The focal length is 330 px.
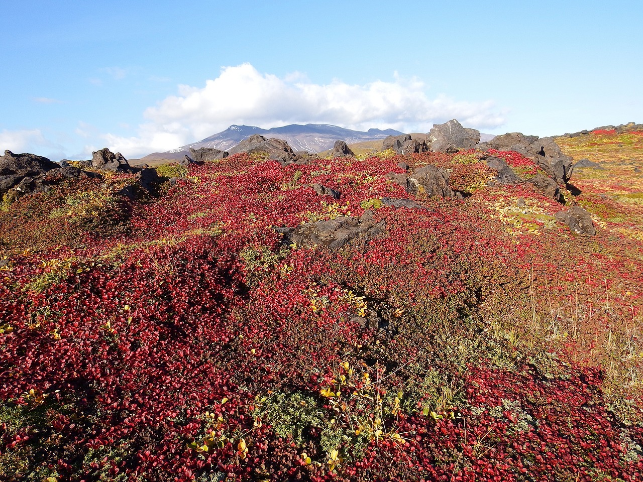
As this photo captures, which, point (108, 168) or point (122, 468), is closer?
point (122, 468)

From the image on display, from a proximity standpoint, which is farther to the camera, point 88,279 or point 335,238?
point 335,238

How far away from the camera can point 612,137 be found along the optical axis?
252 feet

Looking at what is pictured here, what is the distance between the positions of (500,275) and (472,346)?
6.92m

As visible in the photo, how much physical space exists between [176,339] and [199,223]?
12770mm

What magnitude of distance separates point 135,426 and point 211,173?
29826 mm

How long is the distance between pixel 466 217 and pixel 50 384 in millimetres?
23306

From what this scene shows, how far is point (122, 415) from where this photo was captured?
7902mm

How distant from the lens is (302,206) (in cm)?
2398

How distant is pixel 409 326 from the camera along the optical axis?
12555 mm

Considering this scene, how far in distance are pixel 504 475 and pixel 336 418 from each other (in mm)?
3756

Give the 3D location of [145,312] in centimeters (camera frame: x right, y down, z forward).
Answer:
(-604, 244, 1130)

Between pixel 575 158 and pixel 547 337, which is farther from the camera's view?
pixel 575 158

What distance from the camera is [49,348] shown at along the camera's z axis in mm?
9617

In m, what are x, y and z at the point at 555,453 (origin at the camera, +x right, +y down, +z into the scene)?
(5.40, 4.92, 7.59)

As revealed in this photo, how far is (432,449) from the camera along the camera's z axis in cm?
755

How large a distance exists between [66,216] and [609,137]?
10328 cm

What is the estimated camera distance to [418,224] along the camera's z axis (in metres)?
20.3

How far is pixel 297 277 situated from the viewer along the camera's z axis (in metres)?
14.7

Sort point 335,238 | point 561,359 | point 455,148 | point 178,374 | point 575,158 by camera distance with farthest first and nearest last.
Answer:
point 575,158
point 455,148
point 335,238
point 561,359
point 178,374

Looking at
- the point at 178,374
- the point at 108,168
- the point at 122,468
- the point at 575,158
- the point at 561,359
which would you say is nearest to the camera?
the point at 122,468

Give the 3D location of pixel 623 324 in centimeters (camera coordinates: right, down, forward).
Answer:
(1180, 327, 1285)

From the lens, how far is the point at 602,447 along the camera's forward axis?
309 inches
